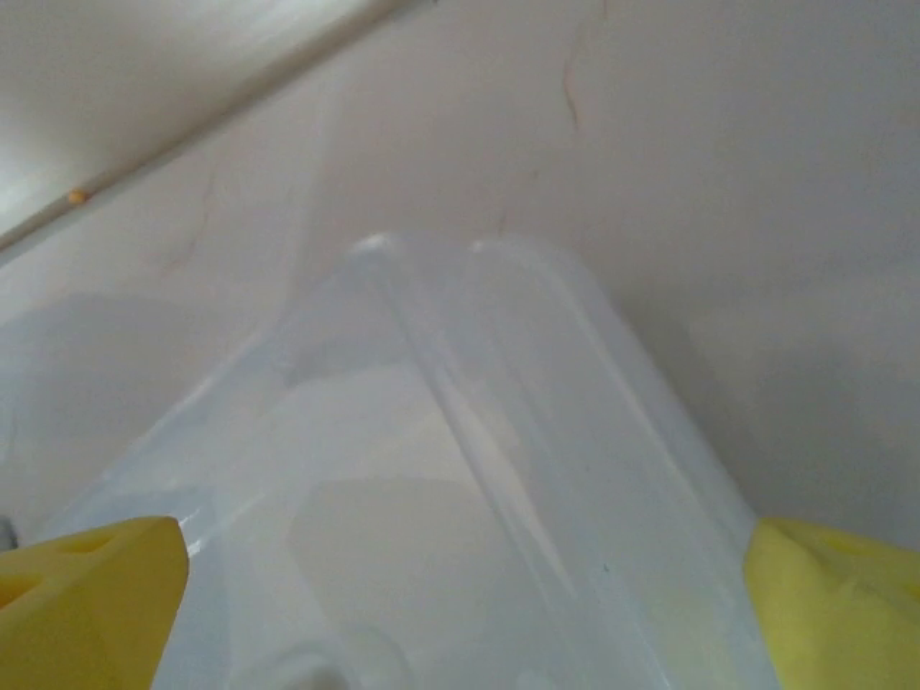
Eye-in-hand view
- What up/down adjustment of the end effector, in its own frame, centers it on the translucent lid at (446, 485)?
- down: 8.1 centimetres
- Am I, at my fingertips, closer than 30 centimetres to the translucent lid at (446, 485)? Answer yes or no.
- yes
